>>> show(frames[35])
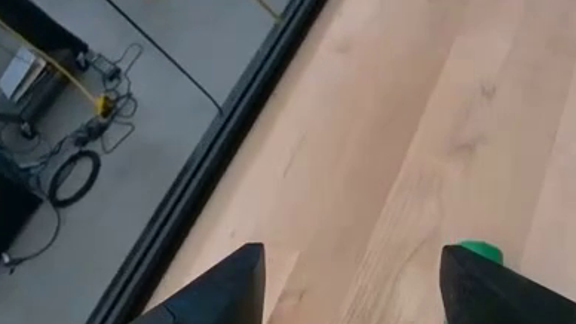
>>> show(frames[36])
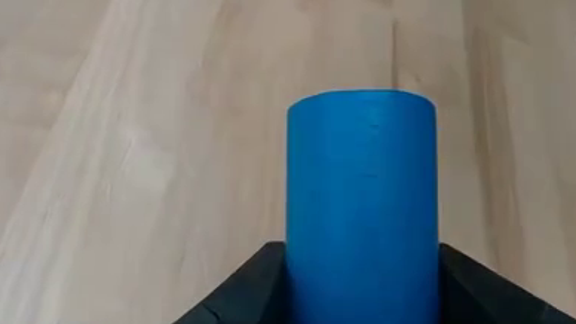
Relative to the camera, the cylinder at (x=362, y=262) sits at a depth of 3.2 inches.
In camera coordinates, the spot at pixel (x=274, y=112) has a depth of 8.6 inches.
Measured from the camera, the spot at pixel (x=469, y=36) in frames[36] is 11.5 inches away.
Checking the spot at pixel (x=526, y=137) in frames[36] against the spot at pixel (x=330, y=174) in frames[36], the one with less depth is the spot at pixel (x=330, y=174) in frames[36].
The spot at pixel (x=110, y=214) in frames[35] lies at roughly 79.6 inches from the camera.
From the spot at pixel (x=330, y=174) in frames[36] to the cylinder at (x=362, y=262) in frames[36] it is 0.6 inches.
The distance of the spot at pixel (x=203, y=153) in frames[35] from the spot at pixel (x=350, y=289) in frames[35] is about 7.6 inches.
